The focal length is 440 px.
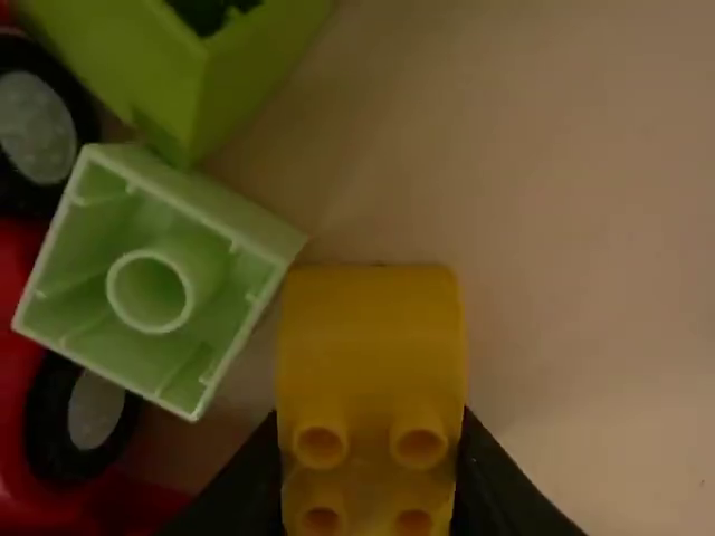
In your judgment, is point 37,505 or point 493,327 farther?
point 493,327

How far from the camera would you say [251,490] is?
2.43 inches

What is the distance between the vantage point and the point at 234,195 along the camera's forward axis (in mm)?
78

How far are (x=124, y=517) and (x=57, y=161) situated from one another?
0.072 metres

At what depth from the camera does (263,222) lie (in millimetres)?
74

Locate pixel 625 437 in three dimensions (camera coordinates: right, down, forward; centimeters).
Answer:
(5.7, 3.6, 9.5)

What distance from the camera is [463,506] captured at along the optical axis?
0.257 ft

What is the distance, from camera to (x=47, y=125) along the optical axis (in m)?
0.066

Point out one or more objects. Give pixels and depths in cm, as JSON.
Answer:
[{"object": "yellow block", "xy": [371, 347], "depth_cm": 6.8}, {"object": "pale green block", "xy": [152, 279], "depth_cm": 6.9}]

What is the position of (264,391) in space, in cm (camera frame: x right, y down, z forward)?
(-2.2, 2.6, 9.4)

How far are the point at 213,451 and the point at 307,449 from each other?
0.139 feet

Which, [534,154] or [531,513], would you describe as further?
[534,154]

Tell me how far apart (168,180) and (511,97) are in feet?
0.191

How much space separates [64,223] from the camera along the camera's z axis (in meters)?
0.060

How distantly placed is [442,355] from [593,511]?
0.225 feet

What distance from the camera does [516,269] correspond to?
0.278 ft

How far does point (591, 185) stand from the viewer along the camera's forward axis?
80 mm

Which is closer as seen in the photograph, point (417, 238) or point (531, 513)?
point (531, 513)
